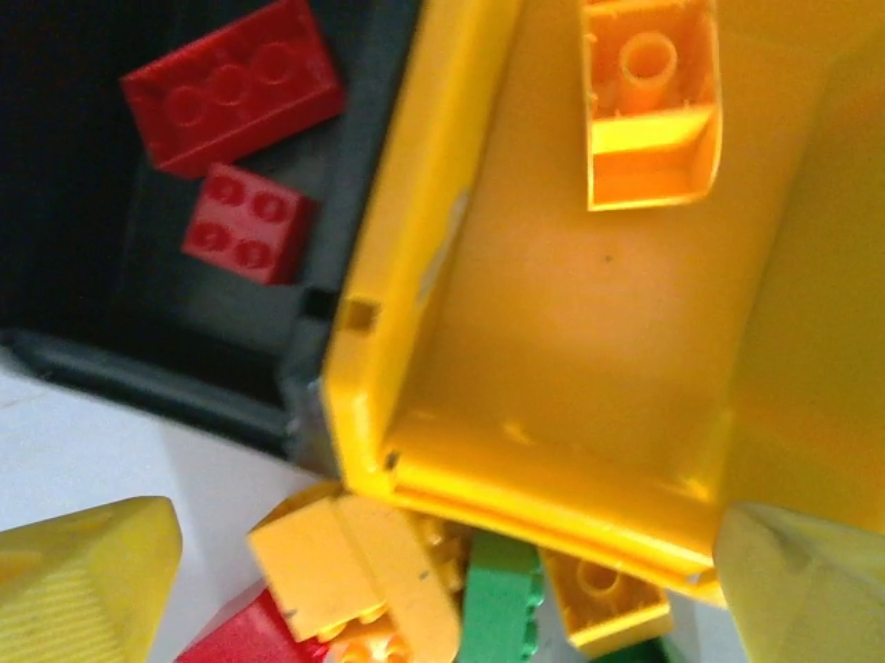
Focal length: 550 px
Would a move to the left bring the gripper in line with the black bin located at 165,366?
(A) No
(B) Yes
(B) Yes
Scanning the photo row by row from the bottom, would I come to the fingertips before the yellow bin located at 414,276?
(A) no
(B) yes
(B) yes
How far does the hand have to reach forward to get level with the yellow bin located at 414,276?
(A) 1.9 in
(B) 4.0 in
(A) 1.9 in
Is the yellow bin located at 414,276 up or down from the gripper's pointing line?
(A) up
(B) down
(A) up
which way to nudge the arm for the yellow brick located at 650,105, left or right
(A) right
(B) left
(A) right
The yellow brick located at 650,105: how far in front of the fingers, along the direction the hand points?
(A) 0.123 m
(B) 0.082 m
(B) 0.082 m
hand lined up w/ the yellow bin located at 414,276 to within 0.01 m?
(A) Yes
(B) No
(B) No
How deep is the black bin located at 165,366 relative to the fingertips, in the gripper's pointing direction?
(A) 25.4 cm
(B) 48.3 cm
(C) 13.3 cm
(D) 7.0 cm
(D) 7.0 cm
